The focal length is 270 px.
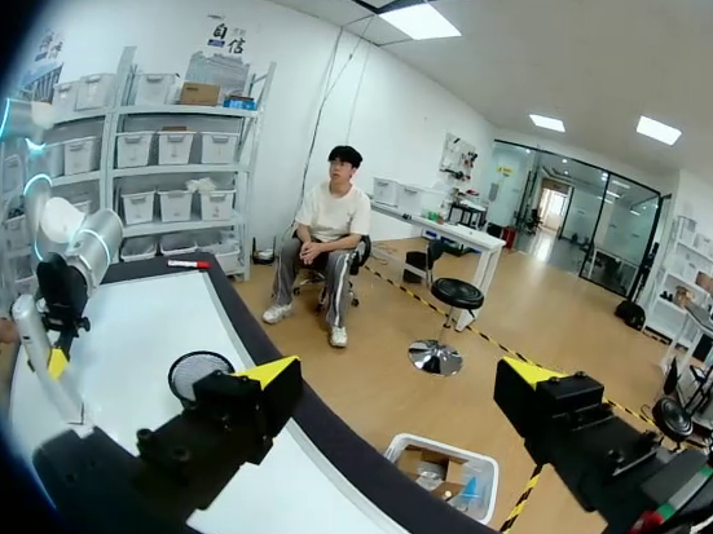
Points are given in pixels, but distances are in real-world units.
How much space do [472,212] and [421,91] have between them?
2056mm

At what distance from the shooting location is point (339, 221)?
1807 millimetres

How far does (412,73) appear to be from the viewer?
302.2 centimetres

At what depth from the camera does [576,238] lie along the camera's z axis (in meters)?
4.357

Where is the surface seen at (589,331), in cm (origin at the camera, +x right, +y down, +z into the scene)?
(262.0, 77.0, 220.1)

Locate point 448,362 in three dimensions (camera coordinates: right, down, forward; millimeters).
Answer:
(595, 641, 1655)

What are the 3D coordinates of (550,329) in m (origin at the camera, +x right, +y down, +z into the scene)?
(1.958, 0.655, 2.218)

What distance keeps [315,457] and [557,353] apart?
2406 mm

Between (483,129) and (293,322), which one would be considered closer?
(293,322)

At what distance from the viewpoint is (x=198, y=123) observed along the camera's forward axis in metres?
1.643

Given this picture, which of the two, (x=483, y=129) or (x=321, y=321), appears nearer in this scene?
(x=321, y=321)

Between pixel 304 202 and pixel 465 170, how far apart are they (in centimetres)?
400.9

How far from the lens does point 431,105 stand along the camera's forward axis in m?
3.502

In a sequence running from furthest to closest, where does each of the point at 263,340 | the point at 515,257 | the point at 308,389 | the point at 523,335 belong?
the point at 515,257 → the point at 523,335 → the point at 263,340 → the point at 308,389

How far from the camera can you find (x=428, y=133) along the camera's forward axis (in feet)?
12.165

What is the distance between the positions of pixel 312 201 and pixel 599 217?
5.739 meters

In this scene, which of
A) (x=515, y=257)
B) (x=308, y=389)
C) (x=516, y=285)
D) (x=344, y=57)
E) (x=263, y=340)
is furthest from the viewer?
(x=515, y=257)

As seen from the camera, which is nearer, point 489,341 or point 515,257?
point 489,341

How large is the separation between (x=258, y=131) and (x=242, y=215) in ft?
2.169

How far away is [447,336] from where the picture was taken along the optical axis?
77.68 inches

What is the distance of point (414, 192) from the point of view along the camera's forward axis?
2139 millimetres

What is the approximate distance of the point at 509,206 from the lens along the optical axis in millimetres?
5113

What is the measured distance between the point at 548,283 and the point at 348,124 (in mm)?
3747
